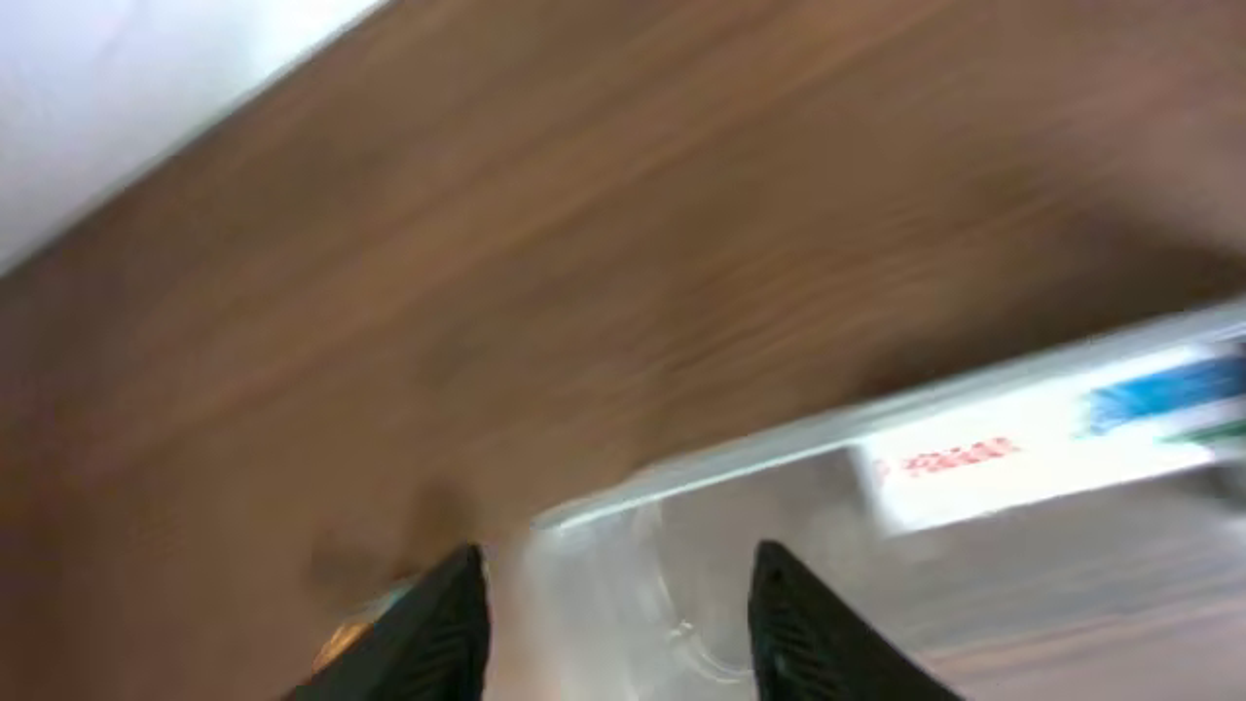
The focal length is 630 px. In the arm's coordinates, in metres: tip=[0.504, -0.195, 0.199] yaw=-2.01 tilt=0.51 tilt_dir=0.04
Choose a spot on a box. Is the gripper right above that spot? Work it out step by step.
Box: pixel (974, 468)
Going straight down, the gripper lands at: (734, 423)
Error right in the picture ~ 0.095 m
Error up in the picture ~ -0.011 m
Picture right, in the arm's axes = (cos(yaw), sin(yaw)) = (cos(-2.01), sin(-2.01)) = (-0.425, -0.905)
Picture up, in the arm's axes = (-sin(yaw), cos(yaw)) = (0.905, -0.425)
Move = error right * picture right + error up * picture up = 0.095 * (-0.425, -0.905) + (-0.011) * (0.905, -0.425) = (-0.050, -0.081) m
Goal = tip + move = (0.504, -0.195) + (-0.050, -0.081) = (0.454, -0.276) m
Length of the move = sqrt((-0.050)**2 + (-0.081)**2) = 0.095 m
Lined up (within 0.02 m)? 0.095 >= 0.02, so no
